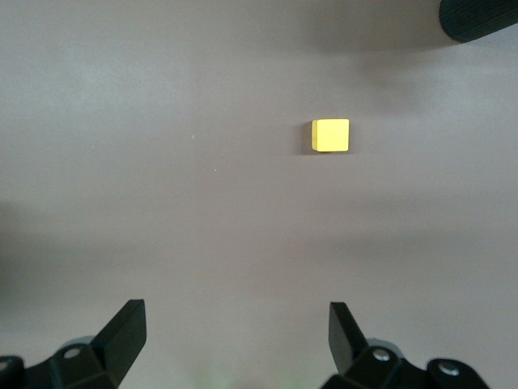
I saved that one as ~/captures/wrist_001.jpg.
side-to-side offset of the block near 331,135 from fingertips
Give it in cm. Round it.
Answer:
12 right
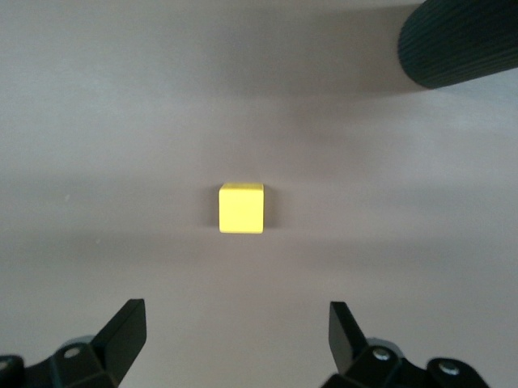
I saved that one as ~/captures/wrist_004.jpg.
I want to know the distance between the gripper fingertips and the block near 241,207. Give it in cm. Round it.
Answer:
19
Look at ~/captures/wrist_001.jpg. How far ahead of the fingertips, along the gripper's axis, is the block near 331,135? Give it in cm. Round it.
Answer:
34
